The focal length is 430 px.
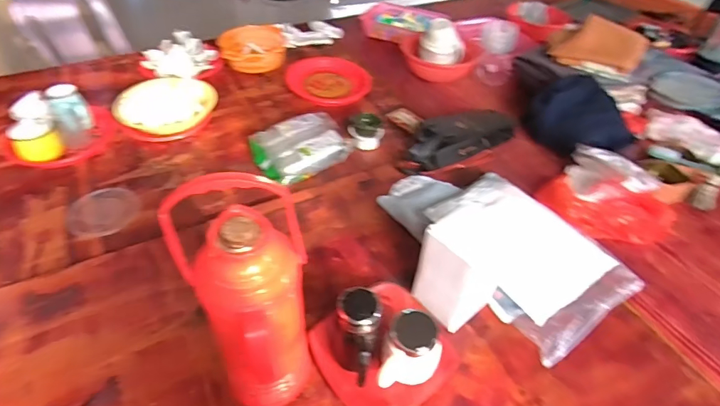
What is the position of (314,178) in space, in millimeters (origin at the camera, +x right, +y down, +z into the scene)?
(-112, -61, 1074)

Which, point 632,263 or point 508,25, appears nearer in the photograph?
point 632,263

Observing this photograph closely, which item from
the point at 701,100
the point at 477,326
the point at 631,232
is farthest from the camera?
the point at 701,100

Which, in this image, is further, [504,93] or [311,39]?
[311,39]

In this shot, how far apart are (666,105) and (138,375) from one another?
1525 mm

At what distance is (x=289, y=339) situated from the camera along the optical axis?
611 mm

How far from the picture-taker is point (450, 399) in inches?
28.00

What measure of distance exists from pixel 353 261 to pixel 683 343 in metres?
0.641

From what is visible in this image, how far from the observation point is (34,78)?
1.350 metres

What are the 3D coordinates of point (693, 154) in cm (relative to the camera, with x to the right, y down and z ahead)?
(86.8, -12.5, 113.0)

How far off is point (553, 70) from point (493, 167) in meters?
0.395

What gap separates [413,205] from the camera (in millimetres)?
1005

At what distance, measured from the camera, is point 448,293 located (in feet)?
2.373

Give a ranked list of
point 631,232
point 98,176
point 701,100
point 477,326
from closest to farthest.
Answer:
point 477,326
point 631,232
point 98,176
point 701,100

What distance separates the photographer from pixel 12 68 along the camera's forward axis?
7.331ft

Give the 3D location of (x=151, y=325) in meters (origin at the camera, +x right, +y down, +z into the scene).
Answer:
(-0.379, 0.221, 0.787)

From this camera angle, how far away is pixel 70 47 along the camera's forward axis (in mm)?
1688

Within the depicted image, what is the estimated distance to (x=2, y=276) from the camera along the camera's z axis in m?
0.871

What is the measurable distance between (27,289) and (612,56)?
1569mm

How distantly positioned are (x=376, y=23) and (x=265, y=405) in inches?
56.53

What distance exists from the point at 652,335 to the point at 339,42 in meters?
1.351

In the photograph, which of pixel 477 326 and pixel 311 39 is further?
pixel 311 39

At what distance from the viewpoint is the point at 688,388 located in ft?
2.446
